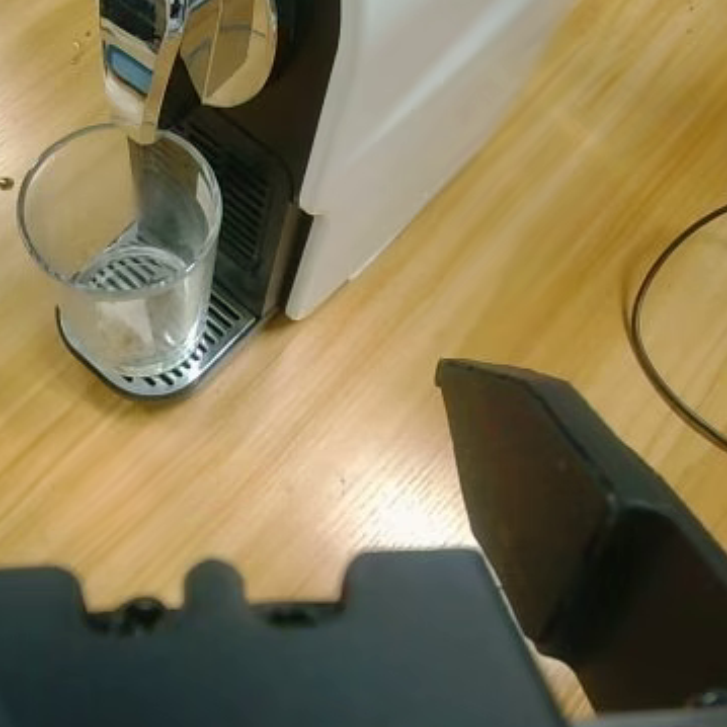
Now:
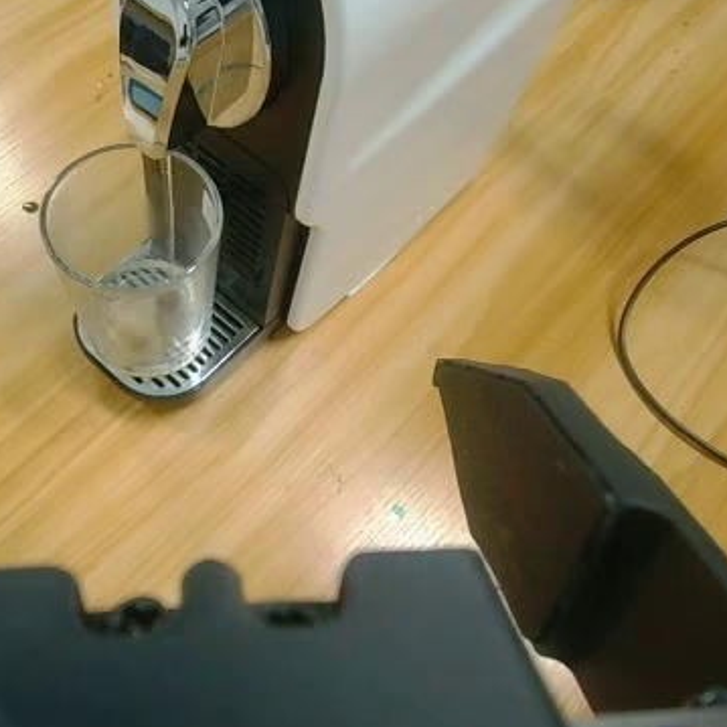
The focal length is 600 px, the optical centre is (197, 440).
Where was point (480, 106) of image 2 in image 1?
[497, 73]
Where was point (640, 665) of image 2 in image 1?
on the gripper
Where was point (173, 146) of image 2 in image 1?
[164, 126]
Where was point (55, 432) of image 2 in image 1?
[40, 432]
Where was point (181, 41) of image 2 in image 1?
[172, 8]
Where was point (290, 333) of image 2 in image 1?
[288, 322]
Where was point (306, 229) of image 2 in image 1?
[310, 218]
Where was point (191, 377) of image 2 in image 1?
[185, 375]
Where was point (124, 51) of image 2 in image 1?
[104, 14]
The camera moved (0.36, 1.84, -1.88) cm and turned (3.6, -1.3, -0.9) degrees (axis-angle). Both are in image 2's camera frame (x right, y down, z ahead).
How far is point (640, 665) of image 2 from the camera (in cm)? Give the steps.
In image 1: it moves with the camera, so can't triangulate
Depth ≈ 7.5 cm
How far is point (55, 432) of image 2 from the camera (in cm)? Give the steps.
In image 1: (40, 432)
Lens distortion: small
Without the rotation = (40, 432) rotated by (-3.6, 1.3, 0.9) degrees = (54, 467)
Disparity in y = 467 - 432 = 35 px
Pixels from centre = 467 - 440 = 27 px
Depth = (focal length × move down - pixels from centre × move ahead) / disparity = (600 × 1.84 - 27 × (-1.88)) / 35 = (1104 - (-50.76)) / 35 = 1154.76 / 35 = 33.0 cm
